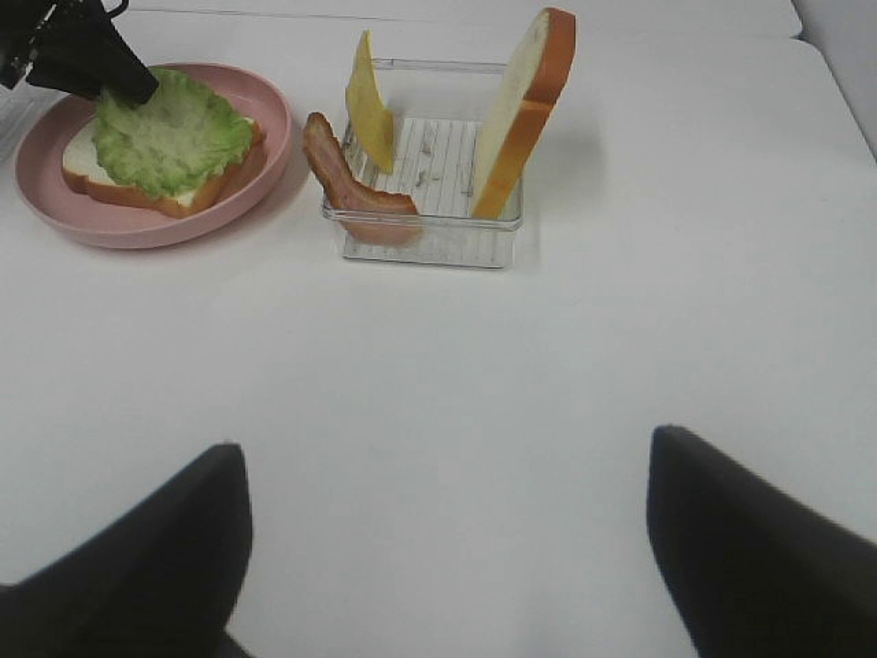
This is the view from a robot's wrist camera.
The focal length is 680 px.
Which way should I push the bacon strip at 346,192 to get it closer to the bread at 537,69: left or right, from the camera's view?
right
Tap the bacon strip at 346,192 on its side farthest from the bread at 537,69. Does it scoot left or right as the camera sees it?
right
